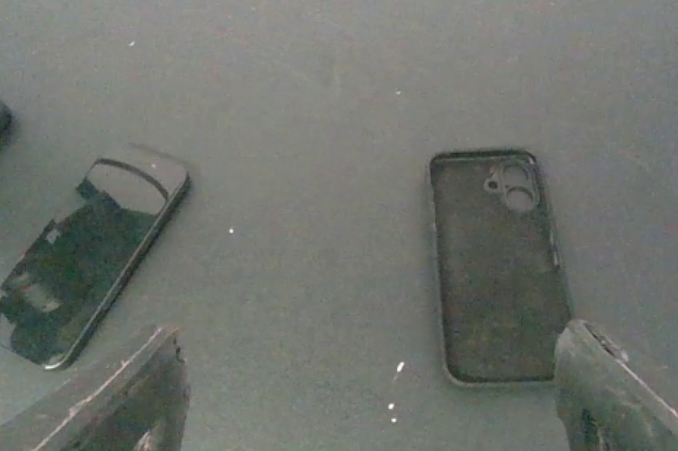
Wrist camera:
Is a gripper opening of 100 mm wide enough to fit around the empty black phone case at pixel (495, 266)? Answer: Yes.
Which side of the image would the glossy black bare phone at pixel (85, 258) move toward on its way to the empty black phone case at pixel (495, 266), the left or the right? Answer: Right.
